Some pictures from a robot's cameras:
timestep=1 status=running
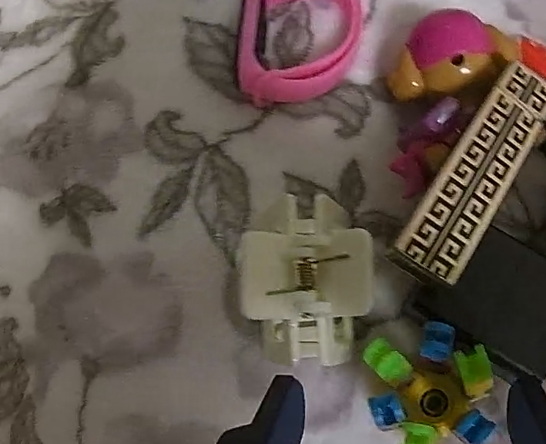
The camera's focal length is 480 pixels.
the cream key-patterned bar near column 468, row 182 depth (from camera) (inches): 5
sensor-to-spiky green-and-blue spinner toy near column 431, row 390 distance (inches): 5
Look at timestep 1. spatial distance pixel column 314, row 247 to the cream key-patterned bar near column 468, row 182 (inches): 2
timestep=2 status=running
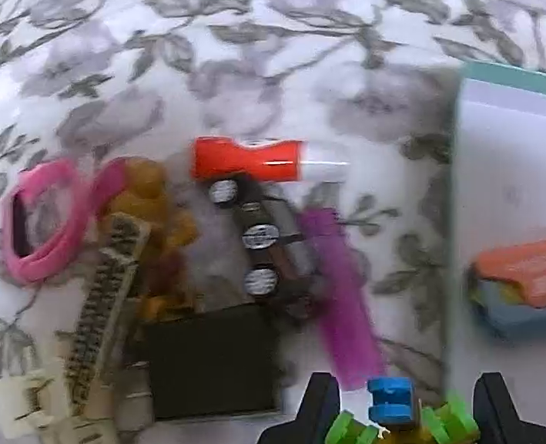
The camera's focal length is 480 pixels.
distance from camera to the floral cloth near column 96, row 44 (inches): 12
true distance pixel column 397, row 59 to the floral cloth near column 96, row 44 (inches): 8
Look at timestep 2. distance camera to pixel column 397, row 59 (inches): 10
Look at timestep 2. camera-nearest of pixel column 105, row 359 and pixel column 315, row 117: pixel column 105, row 359
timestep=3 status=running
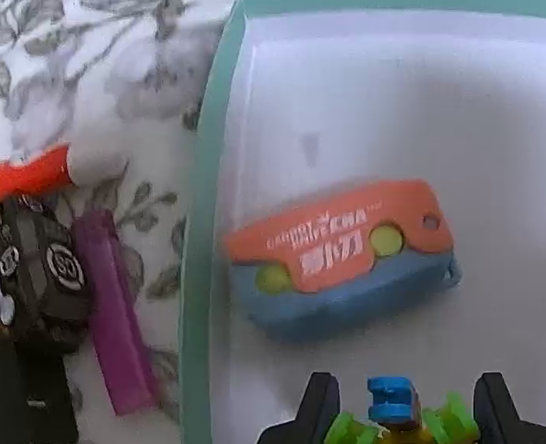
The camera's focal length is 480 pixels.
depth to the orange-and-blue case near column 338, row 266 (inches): 6
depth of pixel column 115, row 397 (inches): 6
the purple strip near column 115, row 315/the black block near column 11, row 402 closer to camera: black block
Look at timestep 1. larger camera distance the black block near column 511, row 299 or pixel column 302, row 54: pixel column 302, row 54
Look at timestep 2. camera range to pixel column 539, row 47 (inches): 10
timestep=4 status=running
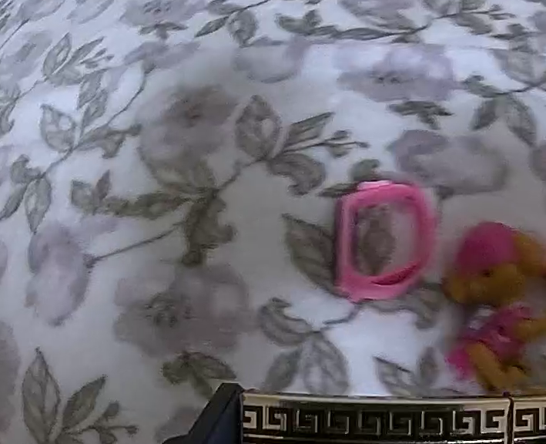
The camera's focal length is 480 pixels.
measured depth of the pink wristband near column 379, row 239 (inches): 9
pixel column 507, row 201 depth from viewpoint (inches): 9
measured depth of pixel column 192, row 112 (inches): 12
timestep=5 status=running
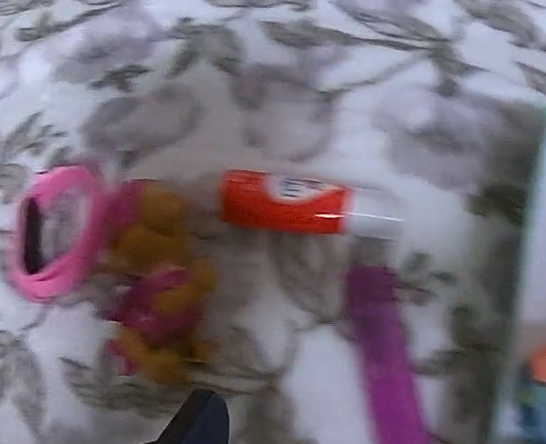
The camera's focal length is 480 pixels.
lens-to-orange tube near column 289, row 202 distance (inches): 7
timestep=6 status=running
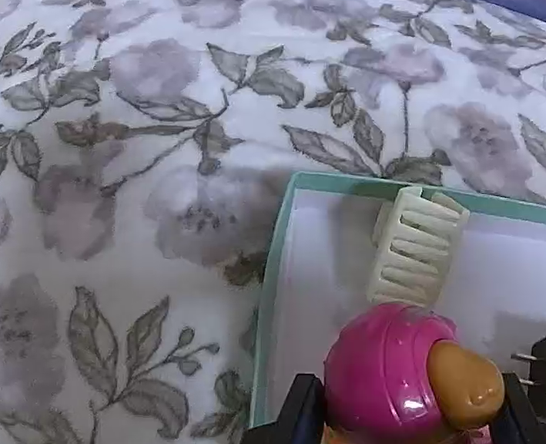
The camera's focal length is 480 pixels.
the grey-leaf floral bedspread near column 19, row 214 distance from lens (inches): 10
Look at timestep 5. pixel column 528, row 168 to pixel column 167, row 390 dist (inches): 7
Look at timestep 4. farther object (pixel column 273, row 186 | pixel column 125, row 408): pixel column 273, row 186
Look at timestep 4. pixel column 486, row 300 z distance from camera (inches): 8
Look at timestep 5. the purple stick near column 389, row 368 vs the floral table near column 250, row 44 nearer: purple stick
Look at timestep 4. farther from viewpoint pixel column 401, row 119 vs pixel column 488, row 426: pixel column 401, row 119
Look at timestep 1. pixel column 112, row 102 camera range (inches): 7
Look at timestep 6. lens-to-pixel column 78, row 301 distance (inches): 9
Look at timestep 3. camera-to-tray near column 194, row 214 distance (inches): 6
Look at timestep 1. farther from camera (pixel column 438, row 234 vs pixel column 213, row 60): pixel column 213, row 60
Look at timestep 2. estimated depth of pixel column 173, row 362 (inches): 7
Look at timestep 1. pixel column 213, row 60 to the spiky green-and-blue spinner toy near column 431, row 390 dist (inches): 6
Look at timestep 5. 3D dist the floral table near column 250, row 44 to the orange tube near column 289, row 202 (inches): 4
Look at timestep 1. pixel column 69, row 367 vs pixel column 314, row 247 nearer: pixel column 314, row 247
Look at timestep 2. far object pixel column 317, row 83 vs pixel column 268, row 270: pixel column 317, row 83
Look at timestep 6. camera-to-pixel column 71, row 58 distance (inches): 12
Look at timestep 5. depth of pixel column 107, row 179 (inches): 9
